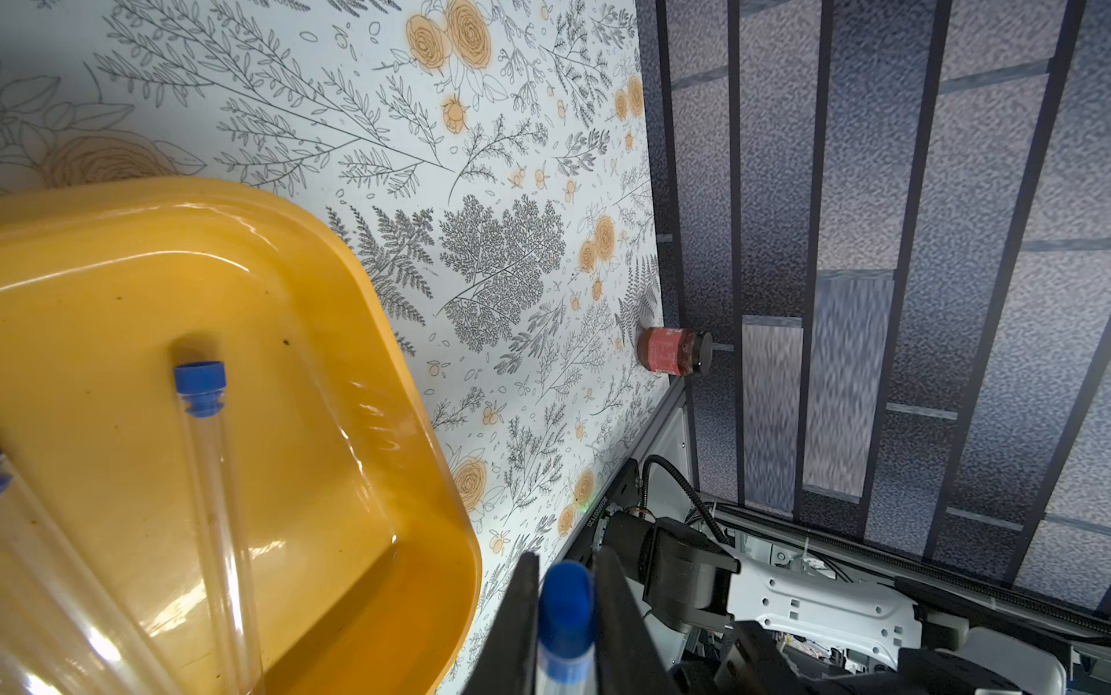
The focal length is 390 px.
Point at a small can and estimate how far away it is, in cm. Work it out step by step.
Position in the image: (673, 351)
Endpoints: (637, 350), (711, 353)
Apparent size = √((711 − 637)² + (353 − 350)²) = 74 px
Physical size ≈ 9.2 cm
Distance from the camera = focal length × physical size ÷ apparent size = 390 × 9.2 ÷ 74 = 48.5 cm
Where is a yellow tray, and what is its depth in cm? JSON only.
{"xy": [152, 273], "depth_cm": 15.4}
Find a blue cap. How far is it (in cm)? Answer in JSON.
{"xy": [565, 626], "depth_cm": 8.1}
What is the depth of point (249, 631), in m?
0.191
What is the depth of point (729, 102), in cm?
48.3
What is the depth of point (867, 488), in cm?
59.3
